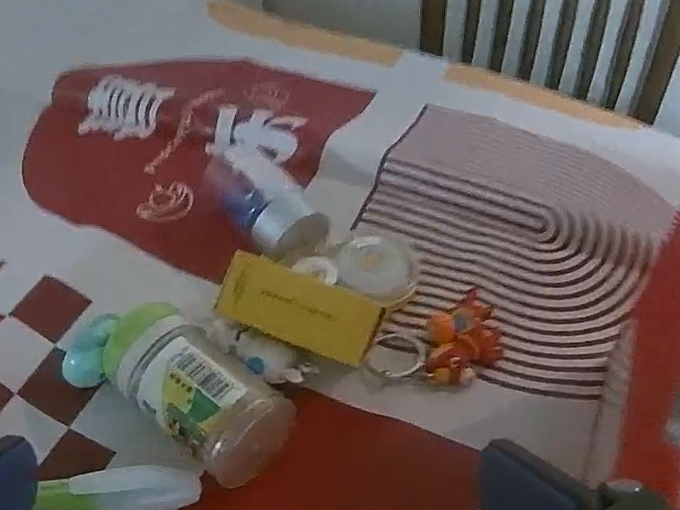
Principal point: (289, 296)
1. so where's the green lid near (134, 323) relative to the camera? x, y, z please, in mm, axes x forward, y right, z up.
(291, -55, -16)
